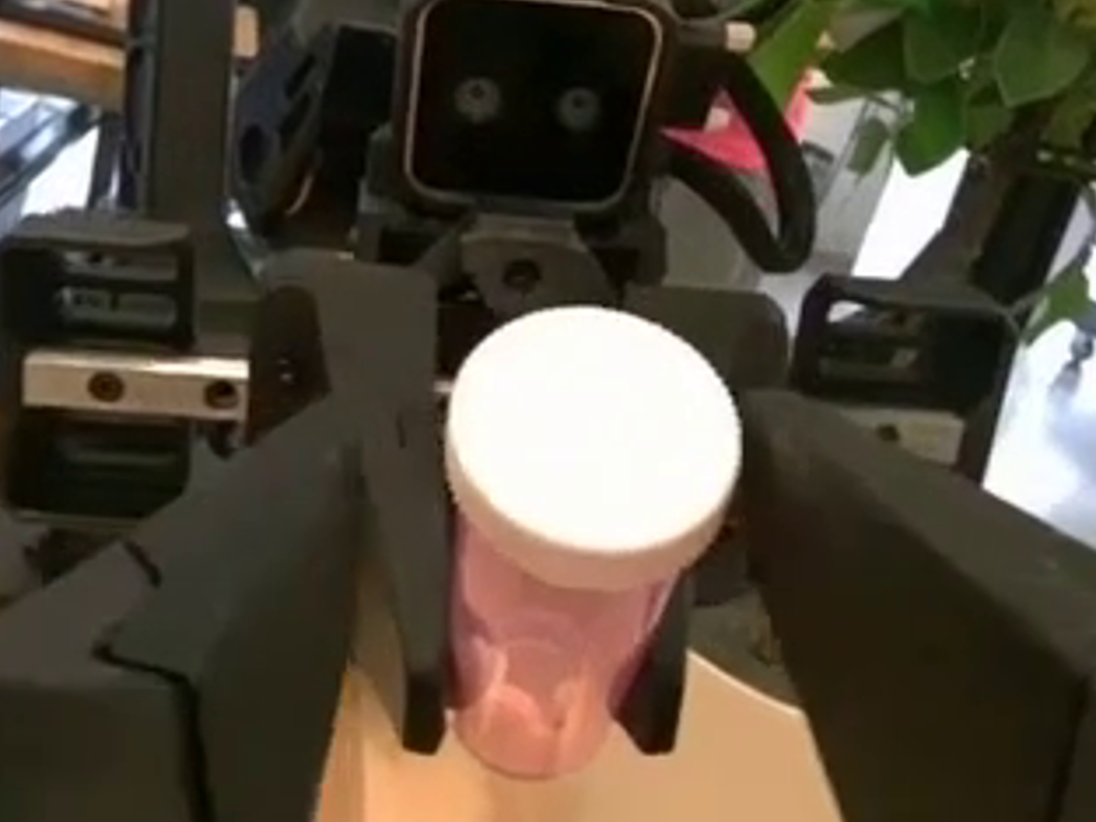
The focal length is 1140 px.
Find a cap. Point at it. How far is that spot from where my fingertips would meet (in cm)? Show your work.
Where the fingertips would meet: at (550, 447), depth ≈ 11.0 cm
Cap: at (593, 442), depth ≈ 9.7 cm
Ahead = object depth - fingertip depth = 9.7 - 11.0 = -1.3 cm
Right of the fingertips ≈ 0.3 cm
Down from the fingertips ≈ -0.3 cm
Total distance = sqrt(ahead^2 + right^2 + down^2) = sqrt((-1.3)^2 + 0.3^2 + (-0.3)^2) = 1.4 cm
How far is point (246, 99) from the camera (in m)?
0.355
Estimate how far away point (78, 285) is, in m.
0.205
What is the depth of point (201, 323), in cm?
21.5
